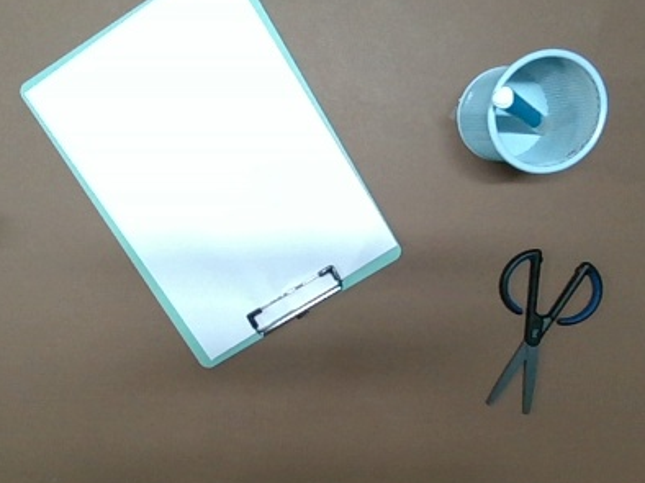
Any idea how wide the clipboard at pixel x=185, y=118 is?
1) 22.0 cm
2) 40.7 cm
1
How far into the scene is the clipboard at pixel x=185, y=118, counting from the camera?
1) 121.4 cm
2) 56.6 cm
2
